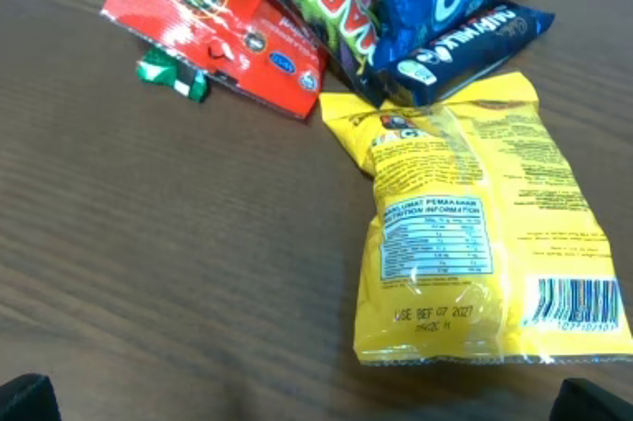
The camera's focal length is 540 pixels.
[request] To slide the red snack packet located at (184, 0) toward the centre of the photo, which side of it should you push on, left or right?
a: right
b: left
[reply] b
[request] If you're looking at the yellow packet located at (488, 288) in the image and want to look at the red snack packet located at (184, 0) next, which way do you shift your gaze, right or left?
a: right
b: left
[reply] b
[request] If the dark blue packet located at (458, 56) and the yellow packet located at (488, 288) swapped places, would the dark blue packet located at (458, 56) look bigger to the camera afterward?
a: yes
b: no
[reply] a
[request] Is the yellow packet located at (488, 288) closer to the right or left edge of the photo?
a: left
b: right
[reply] b
[request] Which of the yellow packet located at (488, 288) or the dark blue packet located at (458, 56) has the larger y coordinate if y increases downward in the image?
a: the dark blue packet
b: the yellow packet
[reply] b
